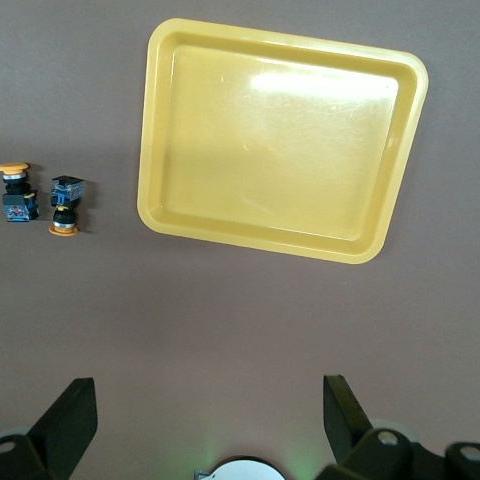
how far from the yellow tray located at (x=278, y=134) are the gripper tips right now 39.8 centimeters
